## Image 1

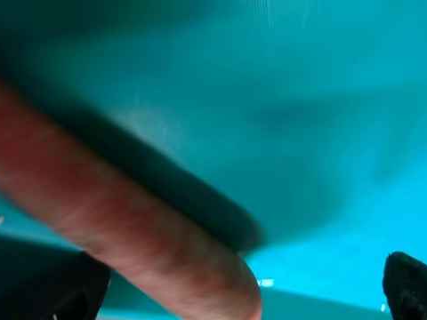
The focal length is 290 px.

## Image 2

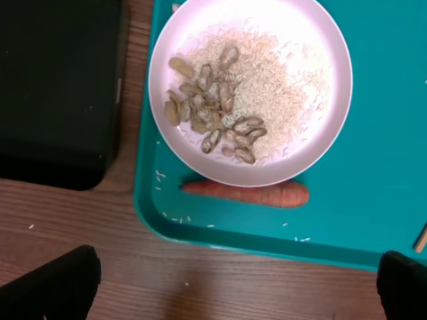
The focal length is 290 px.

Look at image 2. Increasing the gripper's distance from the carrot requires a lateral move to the left.
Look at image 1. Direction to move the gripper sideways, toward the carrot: left.
